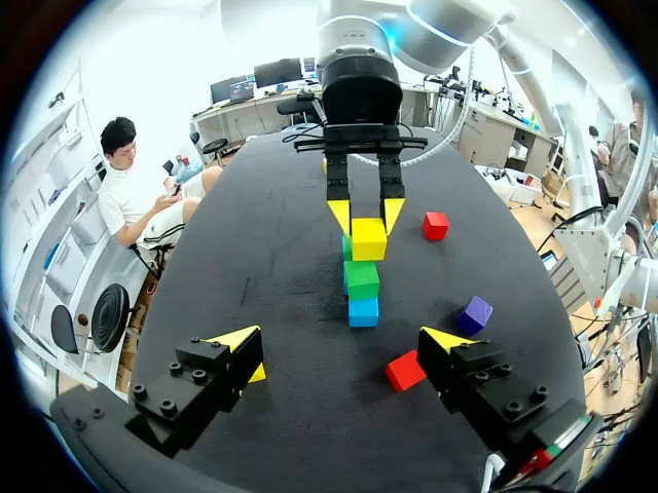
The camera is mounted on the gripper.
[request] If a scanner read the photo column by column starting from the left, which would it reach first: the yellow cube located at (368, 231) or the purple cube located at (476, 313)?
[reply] the yellow cube
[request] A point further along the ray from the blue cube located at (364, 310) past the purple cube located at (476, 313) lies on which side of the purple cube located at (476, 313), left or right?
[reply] right
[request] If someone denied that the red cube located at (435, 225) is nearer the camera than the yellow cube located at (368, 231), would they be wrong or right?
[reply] right
